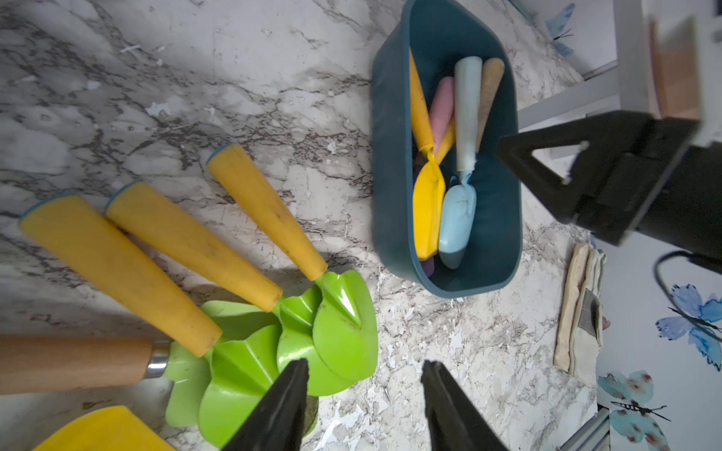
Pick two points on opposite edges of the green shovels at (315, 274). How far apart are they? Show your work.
Actual size: about 19.4 cm
Edges: (238, 145), (373, 372)
Apparent size = sqrt((373 - 238)^2 + (372 - 145)^2) = 264 px
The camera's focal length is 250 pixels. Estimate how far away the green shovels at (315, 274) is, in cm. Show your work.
Depth = focal length * actual size / apparent size = 250 * 19.4 / 264 = 18.4 cm
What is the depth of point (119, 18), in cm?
15.2
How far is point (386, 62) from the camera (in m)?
0.218
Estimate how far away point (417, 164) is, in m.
0.240
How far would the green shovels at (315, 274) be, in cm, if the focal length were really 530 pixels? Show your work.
Depth = focal length * actual size / apparent size = 530 * 19.4 / 264 = 38.9 cm
